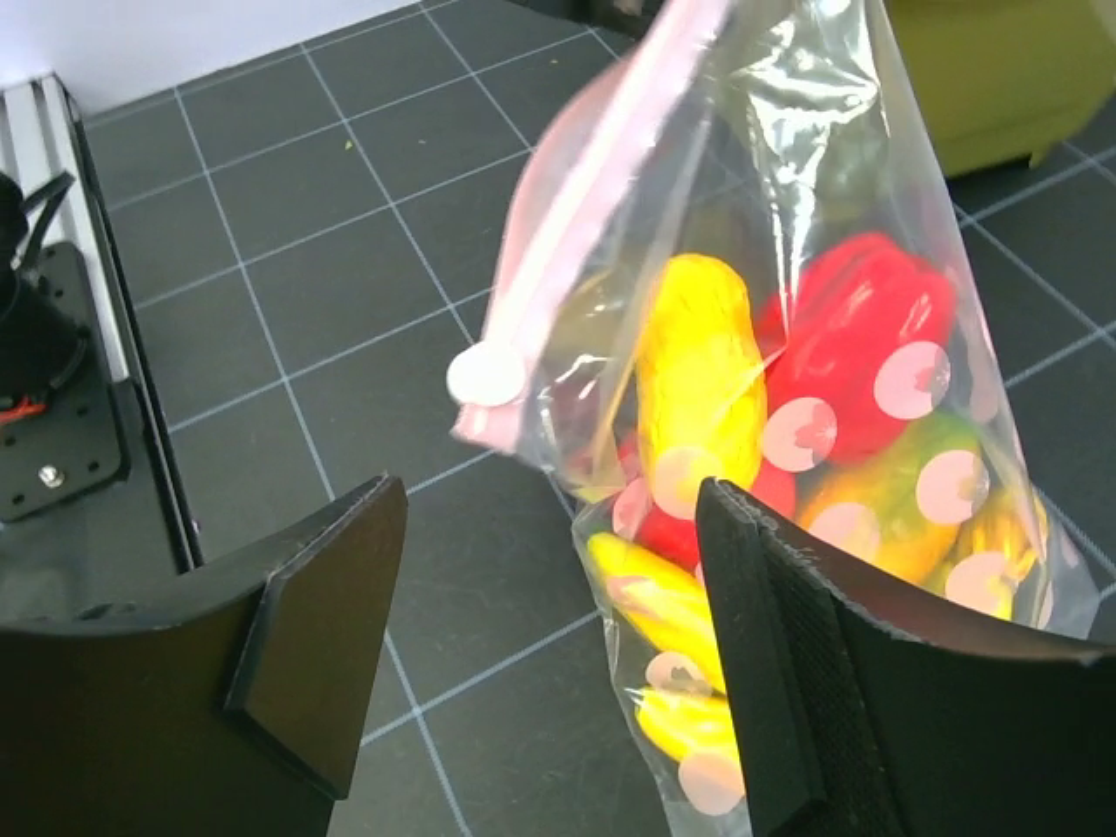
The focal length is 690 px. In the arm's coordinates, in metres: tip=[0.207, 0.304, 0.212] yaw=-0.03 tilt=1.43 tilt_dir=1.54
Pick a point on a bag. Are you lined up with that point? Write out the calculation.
Bag: at (754, 356)
Spot straight below the gripper: (572, 681)
Gap right in the image ≈ 0.066 m
Gap up in the image ≈ 0.075 m
Image right, in the arm's axes = (cos(yaw), sin(yaw)) = (cos(-0.03), sin(-0.03)) = (1.000, -0.030)
Image up, in the arm's axes = (-sin(yaw), cos(yaw)) = (0.030, 1.000)
Move = gap right × image right + gap up × image up = 0.066 × (1.000, -0.030) + 0.075 × (0.030, 1.000) = (0.068, 0.073) m
Goal = tip + move = (0.207, 0.304) + (0.068, 0.073) = (0.275, 0.377) m
Distance to move = √(0.068² + 0.073²) = 0.100 m
Lined up (within 0.02 m)? 0.100 ≥ 0.02, so no
